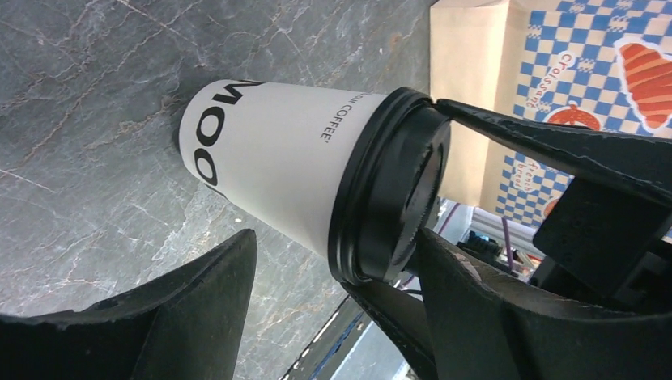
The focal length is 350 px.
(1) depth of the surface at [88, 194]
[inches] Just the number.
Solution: 6
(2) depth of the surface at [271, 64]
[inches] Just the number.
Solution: 9
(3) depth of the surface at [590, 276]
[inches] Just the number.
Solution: 5
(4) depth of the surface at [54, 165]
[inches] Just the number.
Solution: 6
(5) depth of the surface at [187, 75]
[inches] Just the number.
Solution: 7
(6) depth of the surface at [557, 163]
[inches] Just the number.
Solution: 5
